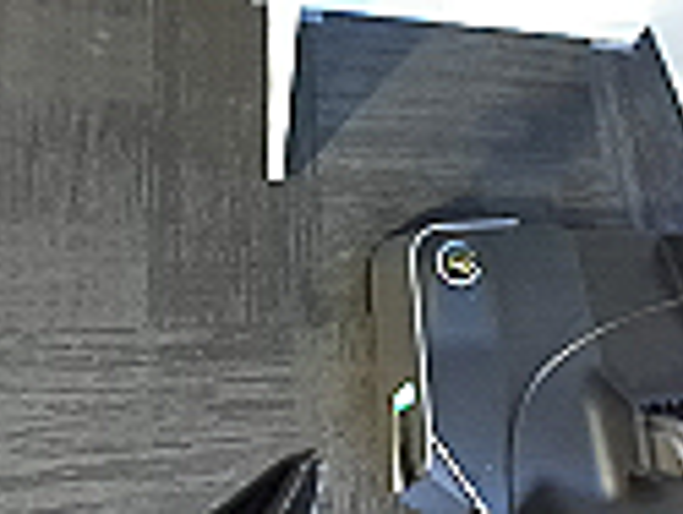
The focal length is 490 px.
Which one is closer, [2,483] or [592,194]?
[2,483]

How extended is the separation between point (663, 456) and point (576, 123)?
2.447 ft

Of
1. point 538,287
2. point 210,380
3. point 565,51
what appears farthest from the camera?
point 565,51

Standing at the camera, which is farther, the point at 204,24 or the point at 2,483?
the point at 204,24

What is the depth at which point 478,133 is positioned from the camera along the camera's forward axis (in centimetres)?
96.6

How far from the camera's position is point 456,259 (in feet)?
1.891

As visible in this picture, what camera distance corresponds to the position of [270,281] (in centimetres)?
82.6

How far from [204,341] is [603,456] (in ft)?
1.900

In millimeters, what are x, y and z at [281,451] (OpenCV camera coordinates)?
(-92, 301, 758)

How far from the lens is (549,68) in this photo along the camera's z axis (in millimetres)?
1039

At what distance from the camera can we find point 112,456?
725 mm

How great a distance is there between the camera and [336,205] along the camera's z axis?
0.879 meters

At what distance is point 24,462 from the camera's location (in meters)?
0.708

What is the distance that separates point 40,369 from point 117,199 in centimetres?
28.0

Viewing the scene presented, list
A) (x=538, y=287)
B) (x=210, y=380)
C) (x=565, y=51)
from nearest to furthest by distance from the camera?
(x=538, y=287) → (x=210, y=380) → (x=565, y=51)

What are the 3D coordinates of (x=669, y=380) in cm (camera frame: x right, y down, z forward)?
(42.4, 15.9, 59.8)

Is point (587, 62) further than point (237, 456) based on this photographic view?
Yes

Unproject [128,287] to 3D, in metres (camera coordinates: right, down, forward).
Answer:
(-0.331, 0.048, 0.790)

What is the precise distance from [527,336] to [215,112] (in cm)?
64.8

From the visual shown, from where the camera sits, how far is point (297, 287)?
0.832m

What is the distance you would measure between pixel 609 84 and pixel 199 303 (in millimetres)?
976

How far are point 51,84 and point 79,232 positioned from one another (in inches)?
10.31

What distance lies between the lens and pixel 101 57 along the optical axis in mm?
878
